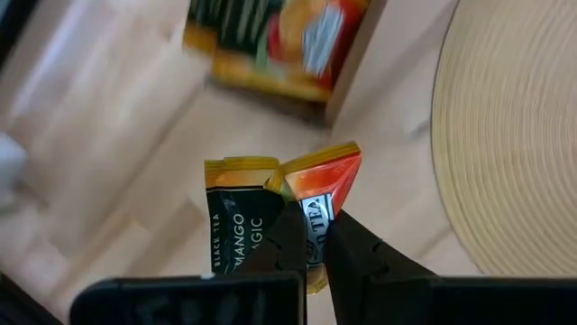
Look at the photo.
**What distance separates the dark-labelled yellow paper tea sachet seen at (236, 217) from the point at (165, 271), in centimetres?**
I'd say 19.3cm.

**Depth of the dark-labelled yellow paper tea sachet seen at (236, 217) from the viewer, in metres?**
The camera is 0.115m from the dark-labelled yellow paper tea sachet seen at (236, 217).

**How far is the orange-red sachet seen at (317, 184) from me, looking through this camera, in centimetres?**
Its depth is about 9.7cm.

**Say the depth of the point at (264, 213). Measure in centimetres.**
Somewhere near 11.3cm.

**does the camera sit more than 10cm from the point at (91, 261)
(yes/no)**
Yes

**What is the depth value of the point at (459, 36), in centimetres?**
19.0cm from the camera.

